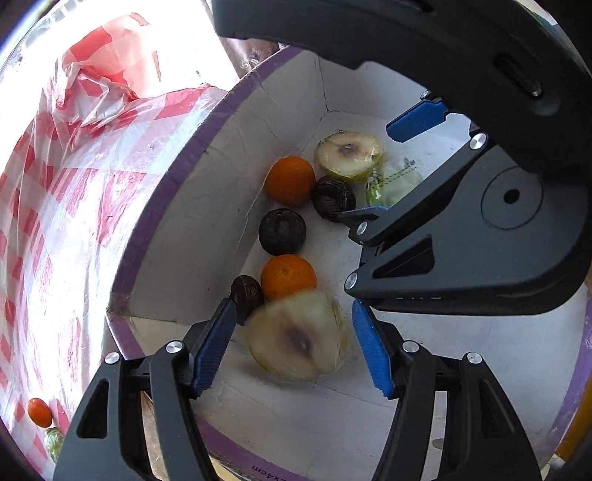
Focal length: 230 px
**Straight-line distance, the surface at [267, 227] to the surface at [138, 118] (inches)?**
7.3 in.

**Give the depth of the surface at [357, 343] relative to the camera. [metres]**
0.158 m.

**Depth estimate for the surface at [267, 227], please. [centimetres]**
18.1 cm.

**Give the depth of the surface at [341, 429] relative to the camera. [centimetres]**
13.0 cm.

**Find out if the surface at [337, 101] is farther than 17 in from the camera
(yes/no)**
No.

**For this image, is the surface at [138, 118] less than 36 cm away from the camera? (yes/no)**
Yes.

